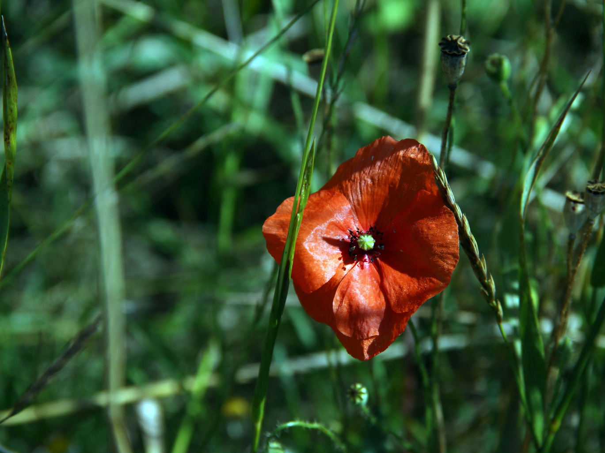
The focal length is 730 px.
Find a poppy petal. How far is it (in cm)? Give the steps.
Position in the image: (418, 252)
Edge pixels: (401, 311), (435, 195)
Apparent size = sqrt((435 - 401)^2 + (311 - 195)^2) = 121 px
Real size ≈ 3.8 cm
Distance from the camera = focal length * real size / apparent size = 730 * 3.8 / 121 = 22.9 cm
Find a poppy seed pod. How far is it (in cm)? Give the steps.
Position in the image: (453, 57)
Edge pixels: (451, 88), (454, 35)
Apparent size = sqrt((454 - 451)^2 + (88 - 35)^2) = 53 px
Real size ≈ 1.6 cm
Distance from the camera = focal length * real size / apparent size = 730 * 1.6 / 53 = 22.0 cm
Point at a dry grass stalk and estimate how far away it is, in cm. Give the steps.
Position in the image: (469, 244)
Edge pixels: (433, 158), (502, 321)
Apparent size = sqrt((502 - 433)^2 + (321 - 158)^2) = 177 px
Real size ≈ 4.8 cm
Distance from the camera = focal length * real size / apparent size = 730 * 4.8 / 177 = 19.8 cm
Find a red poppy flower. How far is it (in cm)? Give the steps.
Position in the image: (371, 244)
Edge pixels: (340, 341), (405, 140)
Apparent size = sqrt((405 - 340)^2 + (341 - 140)^2) = 211 px
Real size ≈ 6.7 cm
Distance from the camera = focal length * real size / apparent size = 730 * 6.7 / 211 = 23.2 cm
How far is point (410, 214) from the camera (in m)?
0.234
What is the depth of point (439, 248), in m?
0.223
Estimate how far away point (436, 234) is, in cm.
22.4
